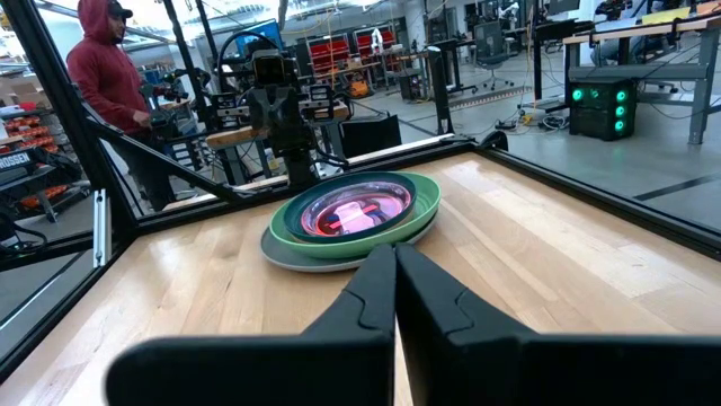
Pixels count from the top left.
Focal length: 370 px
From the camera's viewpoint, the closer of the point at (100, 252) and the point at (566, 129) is the point at (100, 252).
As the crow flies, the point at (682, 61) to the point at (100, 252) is 3897 millimetres.
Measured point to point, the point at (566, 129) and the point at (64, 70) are 3830 millimetres apart.
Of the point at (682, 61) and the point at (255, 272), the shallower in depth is the point at (255, 272).
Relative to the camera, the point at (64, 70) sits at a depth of 614 millimetres.
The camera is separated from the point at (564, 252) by 376 millimetres.
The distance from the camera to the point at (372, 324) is 60 millimetres.
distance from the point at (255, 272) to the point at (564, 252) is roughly 368 millimetres
